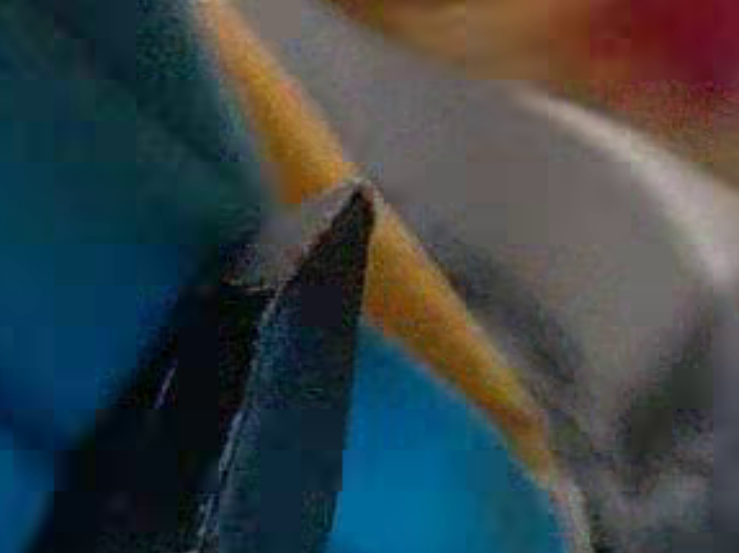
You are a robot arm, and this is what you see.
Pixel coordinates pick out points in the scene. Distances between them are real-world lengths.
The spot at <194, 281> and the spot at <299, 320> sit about 1 centimeter from each other.
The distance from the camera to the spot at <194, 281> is 9 centimeters.
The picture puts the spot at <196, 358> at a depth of 8 centimeters.
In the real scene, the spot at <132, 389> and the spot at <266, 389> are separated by 1 centimeter, point to point.
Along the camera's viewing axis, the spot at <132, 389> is 8 centimeters out.
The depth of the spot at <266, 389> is 8 centimeters.
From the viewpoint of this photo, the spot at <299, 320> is 9 centimeters away.
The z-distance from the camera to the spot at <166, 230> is 9 centimeters.
